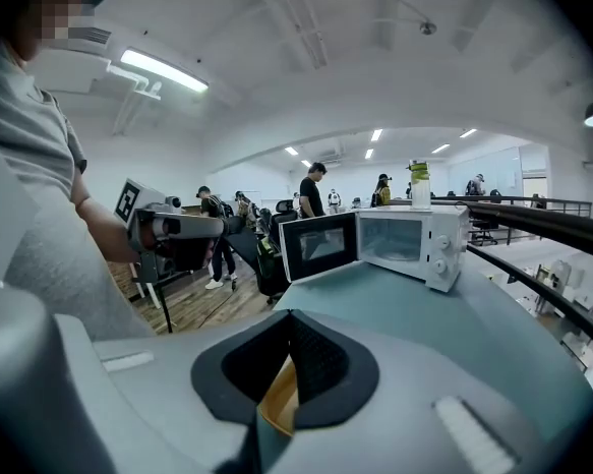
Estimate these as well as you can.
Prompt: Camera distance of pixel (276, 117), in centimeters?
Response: 239.9

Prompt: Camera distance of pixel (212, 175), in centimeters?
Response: 336.9

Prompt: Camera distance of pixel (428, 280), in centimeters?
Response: 42.7

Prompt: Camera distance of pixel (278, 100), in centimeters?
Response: 228.4

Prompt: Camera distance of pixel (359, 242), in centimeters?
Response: 71.9

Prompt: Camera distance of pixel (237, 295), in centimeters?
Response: 204.9

